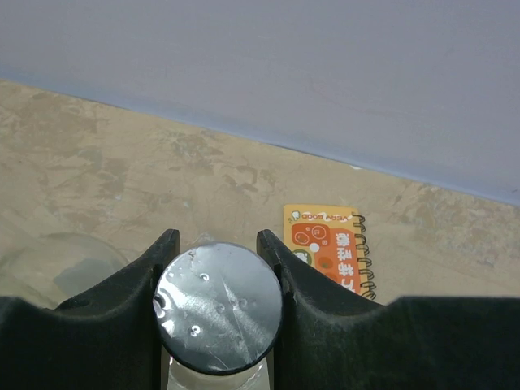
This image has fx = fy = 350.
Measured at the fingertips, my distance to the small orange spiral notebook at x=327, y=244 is 0.234m.
